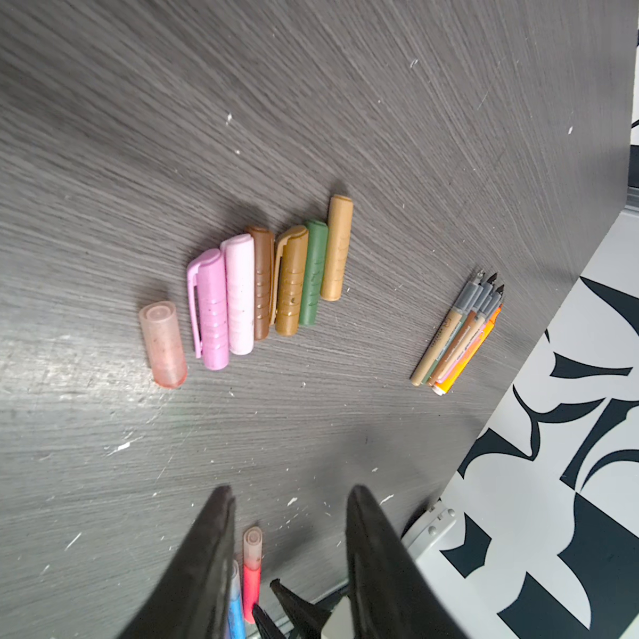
<question>how far r the fingers from the tan pen at <291, 247></question>
<answer>~11.7 cm</answer>
<question>how far r the fingers from the pale pink cap at <160, 325></question>
<answer>~8.8 cm</answer>
